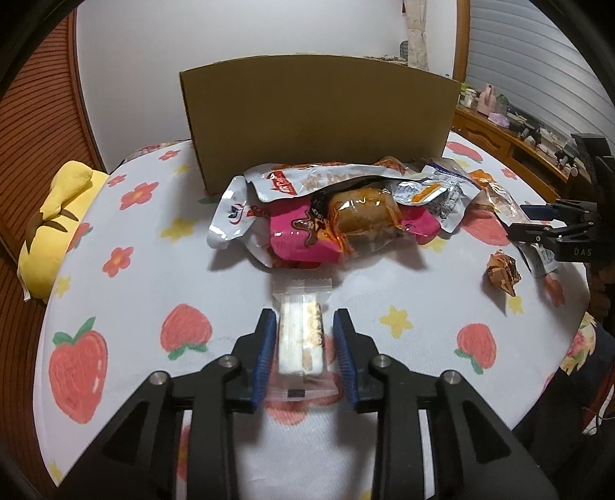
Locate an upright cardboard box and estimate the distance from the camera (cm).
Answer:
(319, 119), 18.7 cm

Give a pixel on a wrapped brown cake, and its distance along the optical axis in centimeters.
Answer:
(361, 217), 14.5 centimeters

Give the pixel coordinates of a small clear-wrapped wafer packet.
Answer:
(300, 338)

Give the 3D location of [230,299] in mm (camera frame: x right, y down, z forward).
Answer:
(-45, 27, 137)

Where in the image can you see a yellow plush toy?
(54,230)

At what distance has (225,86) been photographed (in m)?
0.14

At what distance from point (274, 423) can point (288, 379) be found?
0.03 meters

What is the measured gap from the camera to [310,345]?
0.320 feet

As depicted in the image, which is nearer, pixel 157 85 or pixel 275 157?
pixel 275 157

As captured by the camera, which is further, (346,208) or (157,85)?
(157,85)

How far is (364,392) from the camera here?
0.210 feet

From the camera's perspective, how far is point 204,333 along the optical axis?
0.12 meters

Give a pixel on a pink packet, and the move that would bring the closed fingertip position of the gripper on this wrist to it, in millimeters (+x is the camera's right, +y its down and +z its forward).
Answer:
(292, 238), offset (-7, -43, -4)

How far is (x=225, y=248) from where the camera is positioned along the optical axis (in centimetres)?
16.5

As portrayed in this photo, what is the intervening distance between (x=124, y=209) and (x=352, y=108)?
0.26 metres

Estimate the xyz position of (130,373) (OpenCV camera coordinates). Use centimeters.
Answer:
(-10.4, 7.1, 9.9)

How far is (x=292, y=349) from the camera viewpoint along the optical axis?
0.10 m

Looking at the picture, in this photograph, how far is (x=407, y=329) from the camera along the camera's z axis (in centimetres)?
12.4

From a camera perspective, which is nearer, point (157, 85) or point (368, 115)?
point (368, 115)

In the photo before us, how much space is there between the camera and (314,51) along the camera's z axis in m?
1.47

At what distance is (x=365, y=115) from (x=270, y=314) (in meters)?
0.20

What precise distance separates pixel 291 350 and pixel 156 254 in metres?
0.14

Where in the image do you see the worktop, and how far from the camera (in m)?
(127, 296), 0.134 m
